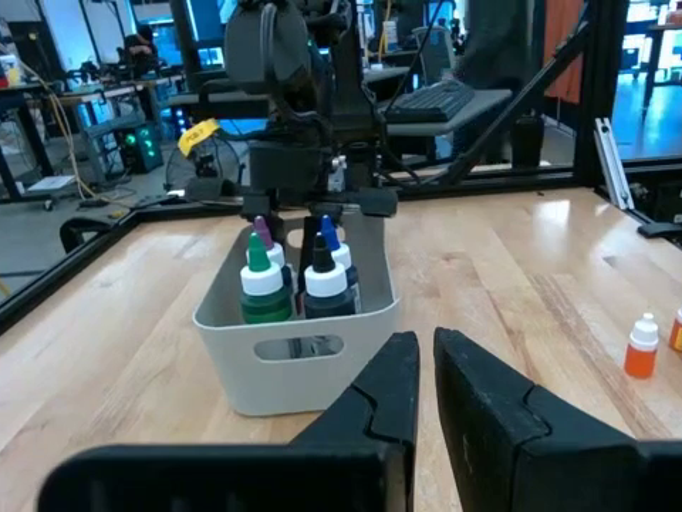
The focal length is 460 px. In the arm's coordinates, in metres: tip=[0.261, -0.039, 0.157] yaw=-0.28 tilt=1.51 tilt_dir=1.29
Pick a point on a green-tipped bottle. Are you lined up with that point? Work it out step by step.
Green-tipped bottle: pixel (260, 276)
Where the gripper would land if it went straight down: below the image
Error right in the image ≈ -0.088 m
Error up in the image ≈ 0.175 m
Image right, in the arm's axes = (cos(yaw), sin(yaw)) = (cos(-0.28), sin(-0.28)) = (0.961, -0.276)
Image up, in the arm's axes = (-sin(yaw), cos(yaw)) = (0.276, 0.961)
Move = error right · image right + error up · image up = -0.088 · (0.961, -0.276) + 0.175 · (0.276, 0.961) = (-0.036, 0.192) m
Target = tip + move = (0.261, -0.039) + (-0.036, 0.192) = (0.225, 0.153) m
Length of the move = √((-0.036)² + 0.192²) = 0.195 m
Lined up (within 0.02 m)? 0.195 ≥ 0.02, so no
